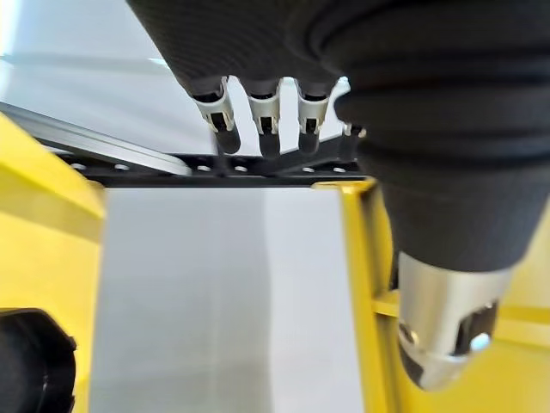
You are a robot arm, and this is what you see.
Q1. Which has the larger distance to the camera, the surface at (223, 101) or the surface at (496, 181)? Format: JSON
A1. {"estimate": "surface at (223, 101)"}

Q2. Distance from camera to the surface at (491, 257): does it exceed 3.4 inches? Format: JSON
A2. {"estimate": false}

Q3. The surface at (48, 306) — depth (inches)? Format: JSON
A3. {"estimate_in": 7.4}

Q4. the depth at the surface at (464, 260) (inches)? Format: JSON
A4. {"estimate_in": 2.5}

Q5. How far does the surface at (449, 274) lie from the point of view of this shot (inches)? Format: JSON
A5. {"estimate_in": 2.6}

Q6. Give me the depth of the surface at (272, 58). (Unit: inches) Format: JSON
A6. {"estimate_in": 3.0}

